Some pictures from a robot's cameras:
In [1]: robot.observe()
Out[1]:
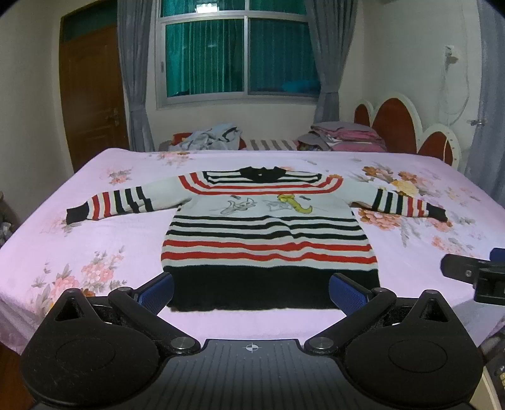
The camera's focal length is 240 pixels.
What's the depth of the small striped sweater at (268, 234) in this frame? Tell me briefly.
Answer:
Around 0.502 meters.
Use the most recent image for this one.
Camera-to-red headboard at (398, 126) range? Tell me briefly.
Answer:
Estimated at 1.516 meters.
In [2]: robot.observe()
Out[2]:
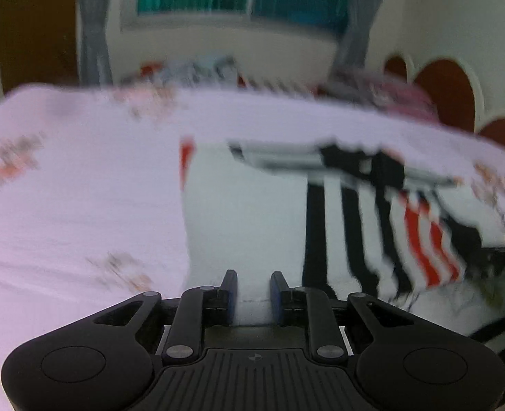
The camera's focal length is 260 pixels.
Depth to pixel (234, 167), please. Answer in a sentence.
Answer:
The depth is 0.289 meters.
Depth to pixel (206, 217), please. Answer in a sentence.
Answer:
It's roughly 0.223 meters from the lens.
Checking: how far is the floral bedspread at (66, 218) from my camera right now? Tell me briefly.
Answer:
About 0.192 meters from the camera.
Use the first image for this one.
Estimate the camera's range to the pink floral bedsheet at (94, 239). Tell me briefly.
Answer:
Maybe 0.459 meters.
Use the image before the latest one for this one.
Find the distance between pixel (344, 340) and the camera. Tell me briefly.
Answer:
Around 0.063 meters.
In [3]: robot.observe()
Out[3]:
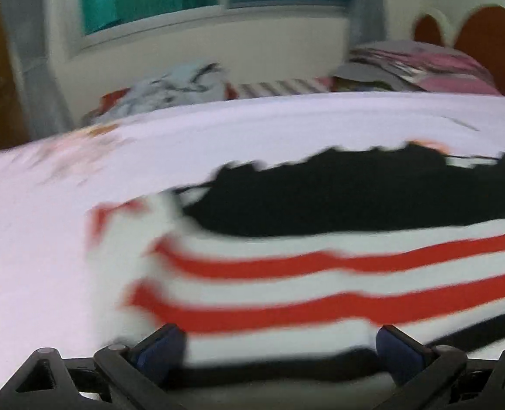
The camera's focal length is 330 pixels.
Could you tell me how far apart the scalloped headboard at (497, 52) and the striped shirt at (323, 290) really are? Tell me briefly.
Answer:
Roughly 1.636 meters.
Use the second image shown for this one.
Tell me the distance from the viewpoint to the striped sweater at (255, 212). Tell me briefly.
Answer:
Depth: 0.239 meters.
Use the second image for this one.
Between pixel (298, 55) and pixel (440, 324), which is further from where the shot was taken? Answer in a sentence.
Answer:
Pixel (298, 55) is deeper.
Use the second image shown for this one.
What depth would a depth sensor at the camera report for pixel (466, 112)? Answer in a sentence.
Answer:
The depth is 1.044 meters.
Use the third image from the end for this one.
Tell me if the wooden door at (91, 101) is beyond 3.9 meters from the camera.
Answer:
No
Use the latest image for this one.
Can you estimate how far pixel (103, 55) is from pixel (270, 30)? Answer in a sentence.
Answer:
That's roughly 0.917 meters.
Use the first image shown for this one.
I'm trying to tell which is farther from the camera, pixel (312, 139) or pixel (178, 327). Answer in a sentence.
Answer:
The more distant is pixel (312, 139).
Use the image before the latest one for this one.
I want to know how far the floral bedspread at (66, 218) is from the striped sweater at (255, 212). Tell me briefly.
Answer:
Looks like 0.180 meters.
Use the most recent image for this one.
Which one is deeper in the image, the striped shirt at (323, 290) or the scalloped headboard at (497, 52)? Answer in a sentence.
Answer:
It would be the scalloped headboard.
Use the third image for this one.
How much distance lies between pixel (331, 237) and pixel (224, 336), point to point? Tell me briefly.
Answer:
About 0.103 meters apart.
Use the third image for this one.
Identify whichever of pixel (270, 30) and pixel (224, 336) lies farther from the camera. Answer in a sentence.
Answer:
Pixel (270, 30) is more distant.
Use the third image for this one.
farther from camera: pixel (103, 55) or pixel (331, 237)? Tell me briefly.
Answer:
Pixel (103, 55).
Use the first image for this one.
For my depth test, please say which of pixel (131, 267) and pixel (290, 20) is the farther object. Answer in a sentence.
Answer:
The more distant is pixel (290, 20).
